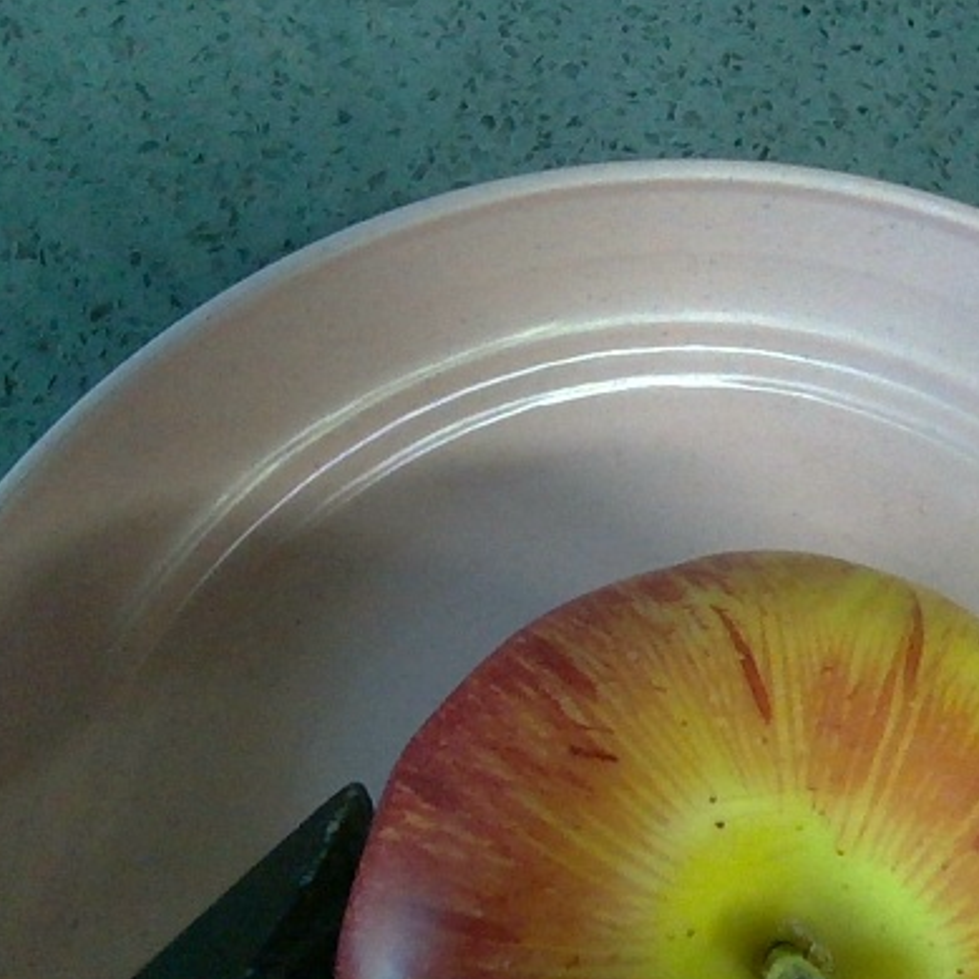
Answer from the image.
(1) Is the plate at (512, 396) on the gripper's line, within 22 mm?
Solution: No.
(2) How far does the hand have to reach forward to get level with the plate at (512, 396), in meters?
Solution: About 0.056 m along the axis.
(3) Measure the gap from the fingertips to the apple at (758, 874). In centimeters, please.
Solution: The fingertips are 3.1 cm from the apple at (758, 874).
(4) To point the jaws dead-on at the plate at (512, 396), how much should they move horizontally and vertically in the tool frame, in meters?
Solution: The in-plane displacement from the gripper axis to the plate at (512, 396) amounts to 0.025 m left and 0.023 m up.
